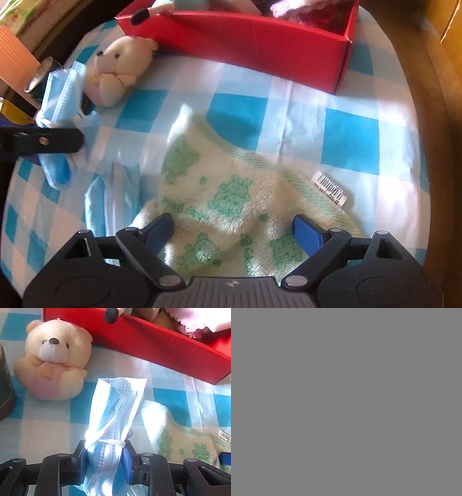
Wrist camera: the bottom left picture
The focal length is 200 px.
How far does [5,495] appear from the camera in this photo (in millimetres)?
61

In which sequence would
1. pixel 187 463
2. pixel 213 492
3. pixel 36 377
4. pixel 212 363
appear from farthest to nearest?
pixel 212 363 → pixel 36 377 → pixel 187 463 → pixel 213 492

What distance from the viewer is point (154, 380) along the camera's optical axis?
0.930 ft

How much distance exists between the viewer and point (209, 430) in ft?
0.906

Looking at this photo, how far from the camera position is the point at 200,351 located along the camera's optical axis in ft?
0.822

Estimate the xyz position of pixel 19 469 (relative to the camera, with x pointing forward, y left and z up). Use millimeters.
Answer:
(80, 42, -30)

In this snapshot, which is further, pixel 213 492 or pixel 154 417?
pixel 154 417

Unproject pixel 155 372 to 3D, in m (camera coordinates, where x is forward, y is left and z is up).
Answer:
(0.289, -0.058, 0.043)

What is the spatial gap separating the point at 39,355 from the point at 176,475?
17.8 cm

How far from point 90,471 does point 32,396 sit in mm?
137

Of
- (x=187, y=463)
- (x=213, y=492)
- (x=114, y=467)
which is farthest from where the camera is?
(x=114, y=467)

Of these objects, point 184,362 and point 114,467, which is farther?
point 184,362

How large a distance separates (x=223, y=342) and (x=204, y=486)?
29.8 centimetres

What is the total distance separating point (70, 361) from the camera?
220 mm

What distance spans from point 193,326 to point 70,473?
275mm

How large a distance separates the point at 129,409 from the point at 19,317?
0.242 metres

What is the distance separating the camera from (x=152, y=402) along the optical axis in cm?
24.9

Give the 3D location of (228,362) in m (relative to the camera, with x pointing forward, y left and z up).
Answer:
(0.254, -0.161, 0.054)

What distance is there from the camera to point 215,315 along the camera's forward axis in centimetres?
25.7

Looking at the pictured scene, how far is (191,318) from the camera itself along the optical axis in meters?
0.286

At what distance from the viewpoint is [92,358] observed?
0.885 feet

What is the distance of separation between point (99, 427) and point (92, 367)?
14.9cm

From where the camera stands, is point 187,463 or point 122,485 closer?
point 187,463
